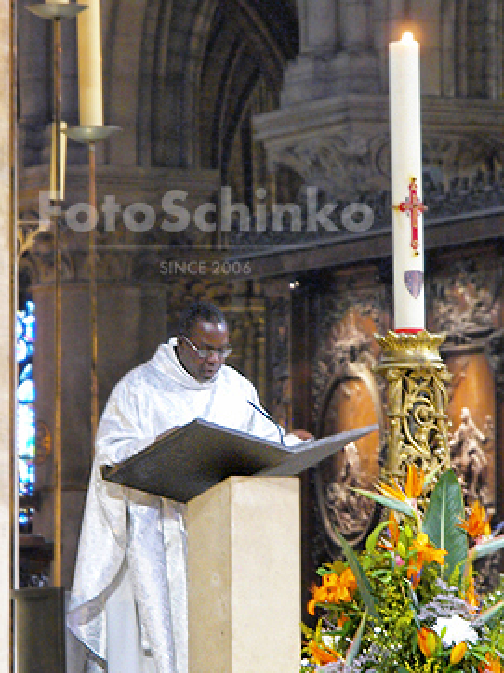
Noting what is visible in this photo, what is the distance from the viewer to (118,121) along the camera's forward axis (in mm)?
43561

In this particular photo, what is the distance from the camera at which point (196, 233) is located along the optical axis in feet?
143

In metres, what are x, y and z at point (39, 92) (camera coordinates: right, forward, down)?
(-1.94, 42.65, -2.24)

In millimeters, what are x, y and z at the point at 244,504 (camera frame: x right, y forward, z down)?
(-18, 11369, 412)

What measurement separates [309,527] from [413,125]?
21214 mm

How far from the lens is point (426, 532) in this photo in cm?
974

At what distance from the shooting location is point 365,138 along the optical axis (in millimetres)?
35070

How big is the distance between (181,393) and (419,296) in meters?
1.01

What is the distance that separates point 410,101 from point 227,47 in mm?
41213

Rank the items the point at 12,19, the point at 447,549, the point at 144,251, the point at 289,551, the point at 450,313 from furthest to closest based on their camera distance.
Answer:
the point at 144,251, the point at 450,313, the point at 12,19, the point at 289,551, the point at 447,549

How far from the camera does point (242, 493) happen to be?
1137 cm

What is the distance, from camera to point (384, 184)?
3534 centimetres

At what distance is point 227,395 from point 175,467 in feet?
5.61

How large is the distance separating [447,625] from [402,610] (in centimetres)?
12

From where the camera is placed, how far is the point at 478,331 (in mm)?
31198

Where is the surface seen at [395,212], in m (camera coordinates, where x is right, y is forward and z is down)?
(0.40, 13.00, -0.35)

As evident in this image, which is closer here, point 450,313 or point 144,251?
point 450,313

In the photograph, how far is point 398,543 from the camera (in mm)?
9577

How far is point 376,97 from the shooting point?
35.0 metres

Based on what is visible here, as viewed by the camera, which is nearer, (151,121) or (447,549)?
(447,549)

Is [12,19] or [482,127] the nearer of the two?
[12,19]

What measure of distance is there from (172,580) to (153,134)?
99.0 ft

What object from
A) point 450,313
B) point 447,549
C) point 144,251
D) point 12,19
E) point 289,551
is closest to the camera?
point 447,549
